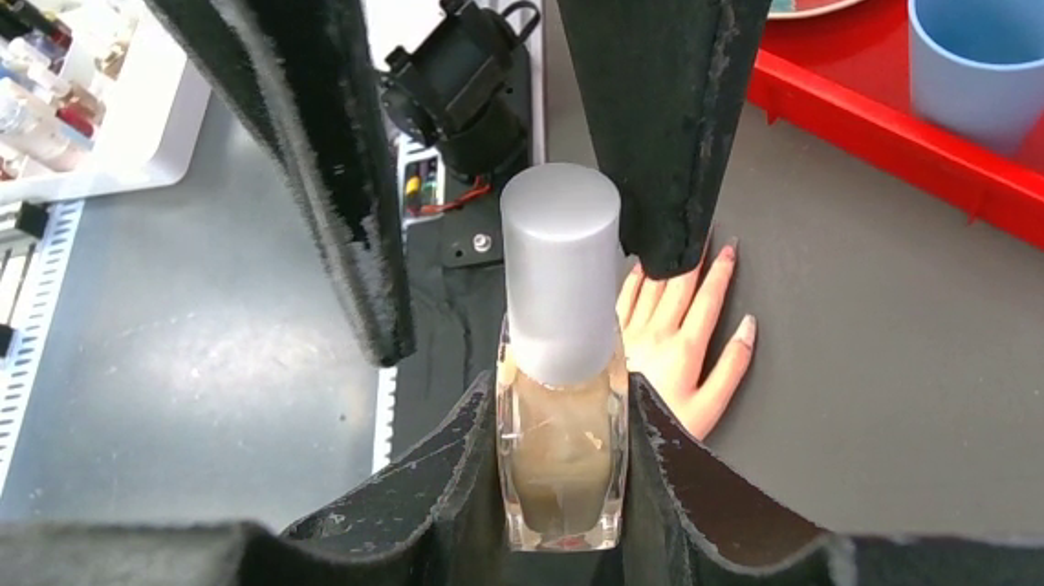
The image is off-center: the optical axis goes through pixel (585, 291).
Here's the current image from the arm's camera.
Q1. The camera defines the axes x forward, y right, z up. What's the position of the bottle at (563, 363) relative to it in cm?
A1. [10.5, -0.3, -1.0]

